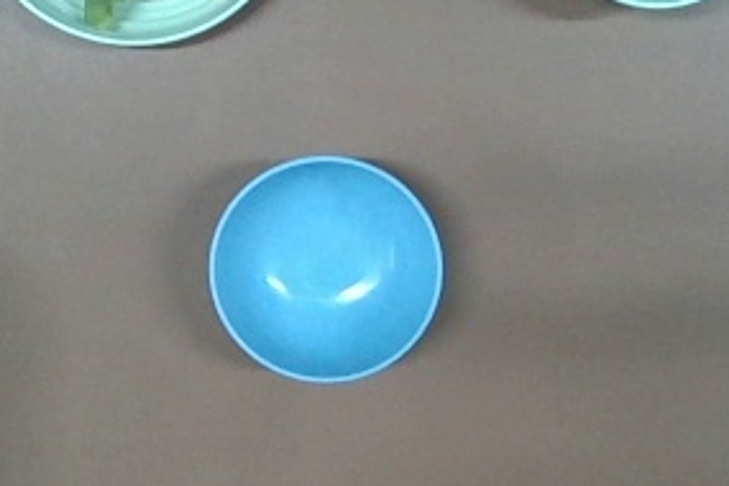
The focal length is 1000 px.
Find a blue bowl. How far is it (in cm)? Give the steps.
Position in the image: (323, 267)
Opposite edges: (211, 269), (441, 269)
Span in the image = 441 - 211 = 230 px
Physical span: about 13.7 cm
Distance = focal length * physical span / span in the image = 1000 * 13.7 / 230 = 59.6 cm
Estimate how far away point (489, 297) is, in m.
0.636
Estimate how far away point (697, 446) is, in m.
0.651
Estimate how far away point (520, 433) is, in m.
0.652
